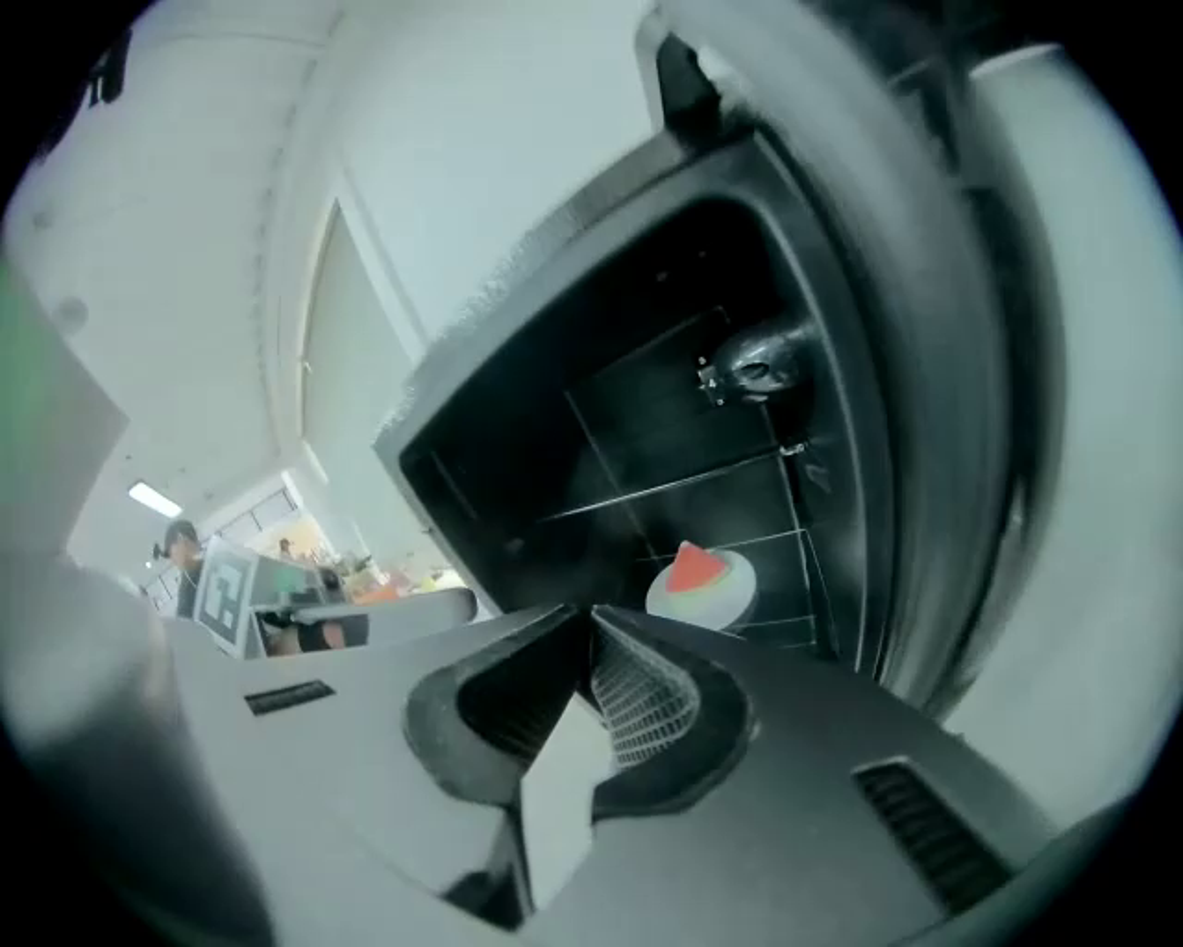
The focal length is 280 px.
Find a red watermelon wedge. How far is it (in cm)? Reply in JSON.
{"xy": [695, 570], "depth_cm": 35.2}
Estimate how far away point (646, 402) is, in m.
0.430
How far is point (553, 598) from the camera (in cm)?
34.3
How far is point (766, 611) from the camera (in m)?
0.508
